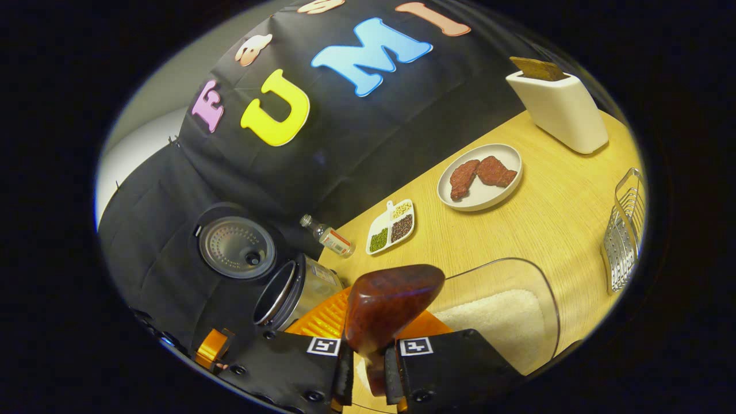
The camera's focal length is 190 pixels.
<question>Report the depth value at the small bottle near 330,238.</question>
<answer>approx. 21.6 inches</answer>
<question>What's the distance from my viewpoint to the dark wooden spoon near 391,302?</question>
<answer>approx. 2.1 inches</answer>
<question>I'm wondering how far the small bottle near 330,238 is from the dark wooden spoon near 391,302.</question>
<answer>approx. 20.3 inches</answer>
